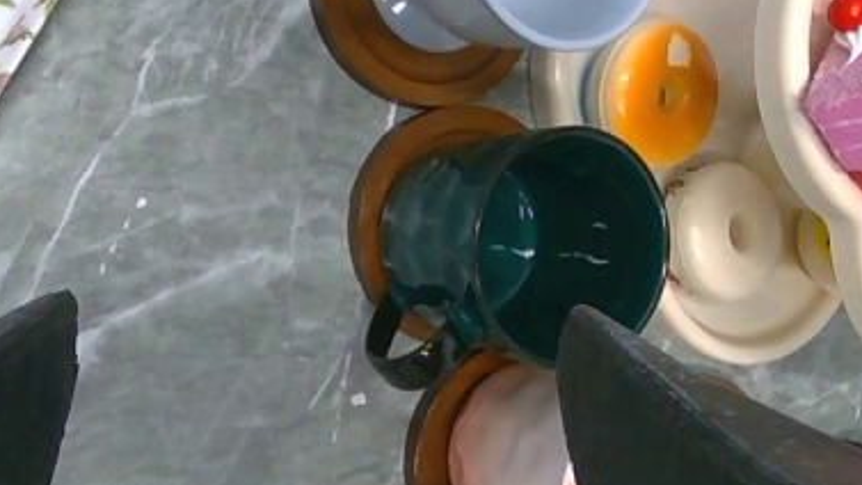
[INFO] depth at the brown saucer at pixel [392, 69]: 38 cm
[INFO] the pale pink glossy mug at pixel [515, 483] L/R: right
